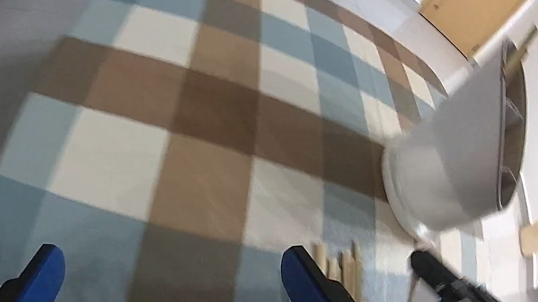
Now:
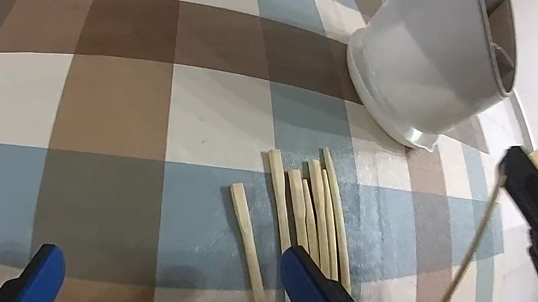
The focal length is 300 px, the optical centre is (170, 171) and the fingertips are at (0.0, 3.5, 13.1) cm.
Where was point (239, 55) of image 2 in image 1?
[302, 153]
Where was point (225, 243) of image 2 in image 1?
out of view
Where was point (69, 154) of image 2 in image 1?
[165, 229]
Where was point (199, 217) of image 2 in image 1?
[262, 293]
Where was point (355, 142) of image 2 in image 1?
[378, 236]
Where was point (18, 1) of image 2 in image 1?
[110, 55]
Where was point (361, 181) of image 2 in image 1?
[377, 268]
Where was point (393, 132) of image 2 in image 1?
[406, 226]
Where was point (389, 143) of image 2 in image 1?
[402, 236]
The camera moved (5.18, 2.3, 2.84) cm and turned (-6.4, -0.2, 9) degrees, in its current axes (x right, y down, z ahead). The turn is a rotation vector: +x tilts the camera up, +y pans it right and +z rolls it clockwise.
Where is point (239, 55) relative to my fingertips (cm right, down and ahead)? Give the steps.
Match in image 1: (302, 153)
Lens distortion: too large to triangulate
Depth by eye ~ 18.0 cm
Right of the camera ~ 4.4 cm
Down from the camera ~ -7.5 cm
From the fingertips = (right, down, depth) - fingertips = (4.4, -7.5, 18.0) - (0.0, 3.5, 13.1) = (4.4, -11.0, 4.9) cm
Between the fingers? no
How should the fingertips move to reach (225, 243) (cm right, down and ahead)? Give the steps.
Match in image 1: out of view, so can't triangulate
Depth by eye ~ 14.2 cm
Right of the camera = (x - centre x) * depth / focal length = (225 - 170) * 14.2 / 300 = 2.6 cm
Down from the camera = (y - centre y) * depth / focal length = (243 - 171) * 14.2 / 300 = 3.4 cm
From the fingertips = (right, down, depth) - fingertips = (2.6, 3.4, 14.2) - (0.0, 3.5, 13.1) = (2.6, -0.1, 1.1) cm
Between the fingers? maybe
